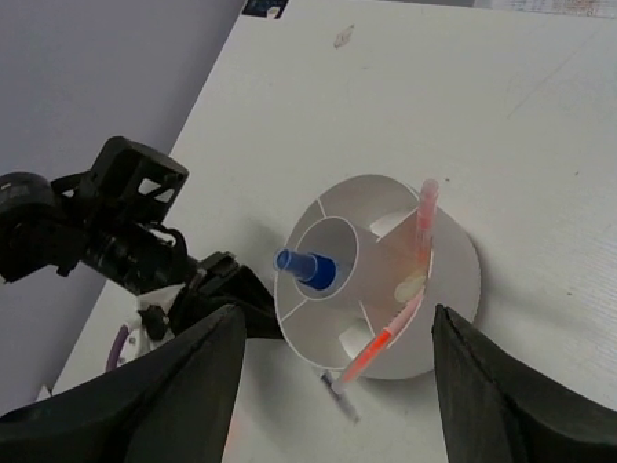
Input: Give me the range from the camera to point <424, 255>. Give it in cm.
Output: 36.2 centimeters
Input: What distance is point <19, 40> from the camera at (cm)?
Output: 74.3 centimeters
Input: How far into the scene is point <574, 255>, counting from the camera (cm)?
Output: 37.2 centimeters
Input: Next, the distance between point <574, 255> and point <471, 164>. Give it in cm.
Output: 12.7 centimeters
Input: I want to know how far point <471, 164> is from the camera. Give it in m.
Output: 0.462 meters
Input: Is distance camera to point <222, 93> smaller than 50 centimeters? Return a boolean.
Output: false
